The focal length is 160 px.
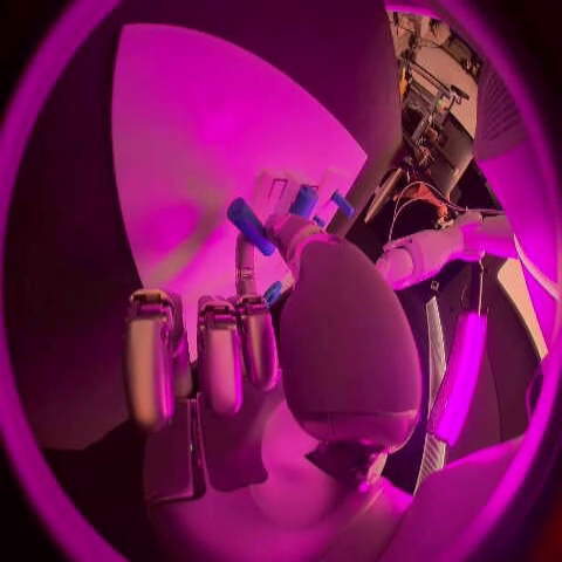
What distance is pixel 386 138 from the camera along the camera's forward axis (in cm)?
27.4

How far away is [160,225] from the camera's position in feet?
0.296

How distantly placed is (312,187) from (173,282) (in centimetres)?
16.4

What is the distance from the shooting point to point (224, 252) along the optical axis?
0.530 ft

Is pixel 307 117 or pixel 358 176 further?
pixel 358 176

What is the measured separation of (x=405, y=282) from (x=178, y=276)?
1.602ft

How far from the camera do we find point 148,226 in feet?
0.271

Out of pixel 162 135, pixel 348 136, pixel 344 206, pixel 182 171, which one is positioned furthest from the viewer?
pixel 344 206

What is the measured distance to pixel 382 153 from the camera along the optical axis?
0.321m

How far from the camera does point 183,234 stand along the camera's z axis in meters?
0.110

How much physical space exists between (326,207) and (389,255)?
0.780ft

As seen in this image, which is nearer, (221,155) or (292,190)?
(221,155)

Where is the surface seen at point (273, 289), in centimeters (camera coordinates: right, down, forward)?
(-0.8, 1.8, 36.0)

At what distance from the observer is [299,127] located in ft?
0.380

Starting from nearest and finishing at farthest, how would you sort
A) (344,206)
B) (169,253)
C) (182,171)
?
(182,171) < (169,253) < (344,206)

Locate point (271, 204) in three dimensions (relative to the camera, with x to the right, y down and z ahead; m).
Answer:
(-0.006, -0.059, 0.144)

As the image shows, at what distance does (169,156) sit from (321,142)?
6.07 inches

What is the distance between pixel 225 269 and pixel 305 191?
0.116 metres

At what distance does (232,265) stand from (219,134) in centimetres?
12.4

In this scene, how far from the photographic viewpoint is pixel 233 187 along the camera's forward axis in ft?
0.384

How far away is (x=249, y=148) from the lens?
4.01 inches

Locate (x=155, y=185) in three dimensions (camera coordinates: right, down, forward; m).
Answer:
(-0.074, -0.046, 0.071)

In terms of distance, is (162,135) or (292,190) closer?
(162,135)
